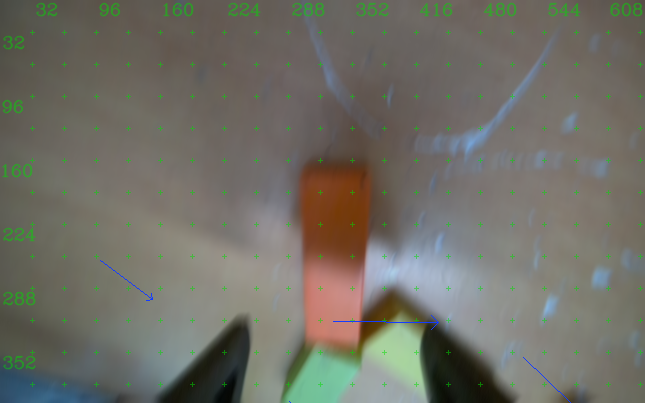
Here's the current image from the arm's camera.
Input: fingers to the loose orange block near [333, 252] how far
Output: 31 millimetres.
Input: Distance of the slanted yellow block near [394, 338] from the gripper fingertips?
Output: 45 millimetres.
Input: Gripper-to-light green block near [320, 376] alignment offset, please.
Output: 6 millimetres to the left, 53 millimetres down.
